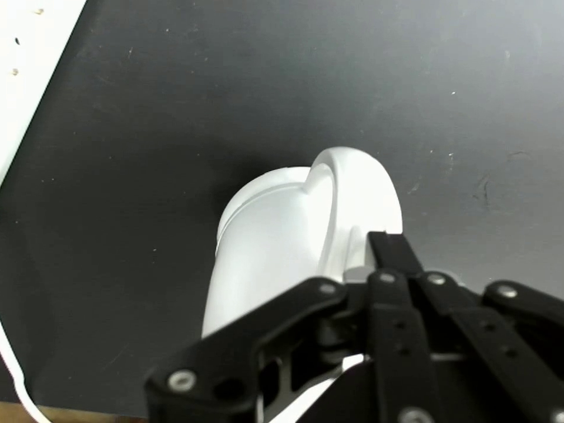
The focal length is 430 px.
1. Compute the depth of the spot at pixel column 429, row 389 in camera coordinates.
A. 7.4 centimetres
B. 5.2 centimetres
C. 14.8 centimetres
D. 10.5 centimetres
A
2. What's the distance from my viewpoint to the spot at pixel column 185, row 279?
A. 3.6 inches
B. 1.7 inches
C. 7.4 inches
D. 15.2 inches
D
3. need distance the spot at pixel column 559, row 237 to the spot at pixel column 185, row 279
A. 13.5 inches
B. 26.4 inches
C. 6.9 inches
A
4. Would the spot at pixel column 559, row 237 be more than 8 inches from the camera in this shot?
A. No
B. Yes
B
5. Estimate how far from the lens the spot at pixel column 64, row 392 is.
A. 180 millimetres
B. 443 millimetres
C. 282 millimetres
B
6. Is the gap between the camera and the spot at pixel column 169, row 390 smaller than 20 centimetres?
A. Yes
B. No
A
